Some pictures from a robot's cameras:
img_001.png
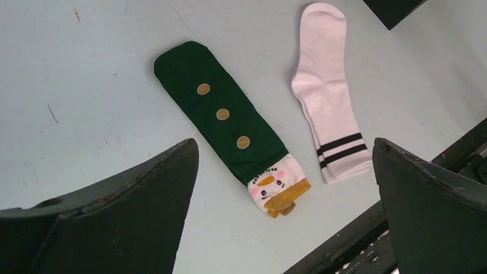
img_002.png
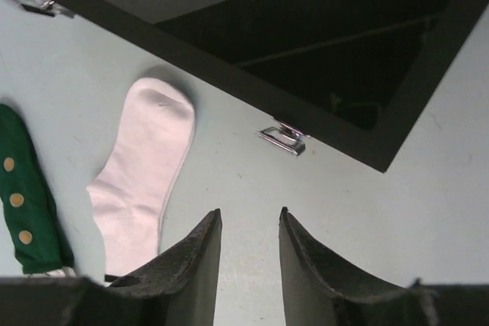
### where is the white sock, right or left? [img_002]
left

